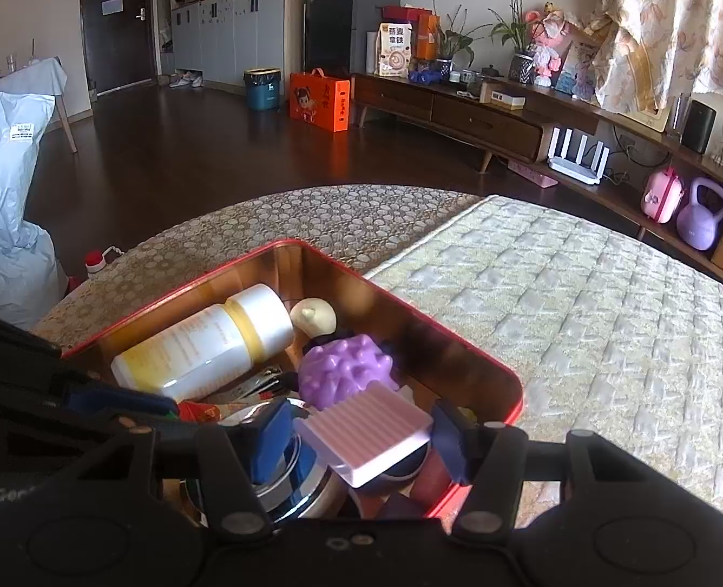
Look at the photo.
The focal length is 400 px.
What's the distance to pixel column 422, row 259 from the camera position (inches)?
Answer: roughly 14.1 in
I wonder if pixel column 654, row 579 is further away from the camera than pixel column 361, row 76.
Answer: no
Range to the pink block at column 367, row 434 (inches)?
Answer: roughly 5.3 in
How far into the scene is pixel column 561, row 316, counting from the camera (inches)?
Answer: roughly 12.2 in
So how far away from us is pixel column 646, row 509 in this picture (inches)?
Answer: roughly 1.9 in
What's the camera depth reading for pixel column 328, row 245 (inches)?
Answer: roughly 15.1 in
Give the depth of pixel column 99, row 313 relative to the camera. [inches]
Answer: roughly 11.6 in
